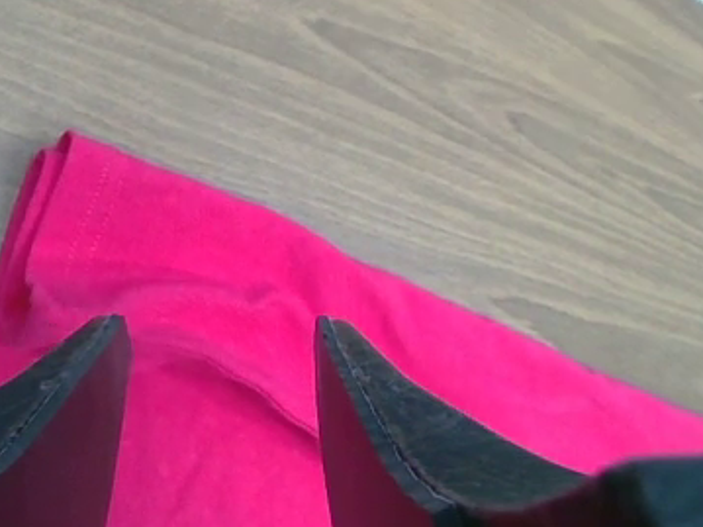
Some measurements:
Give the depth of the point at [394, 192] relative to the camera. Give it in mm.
347 millimetres

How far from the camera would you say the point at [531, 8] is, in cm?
41 centimetres

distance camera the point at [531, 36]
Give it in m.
0.41 metres

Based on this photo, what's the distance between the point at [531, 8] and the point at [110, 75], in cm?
24 centimetres

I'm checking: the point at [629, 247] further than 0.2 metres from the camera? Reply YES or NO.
YES

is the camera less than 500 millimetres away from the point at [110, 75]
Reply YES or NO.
YES

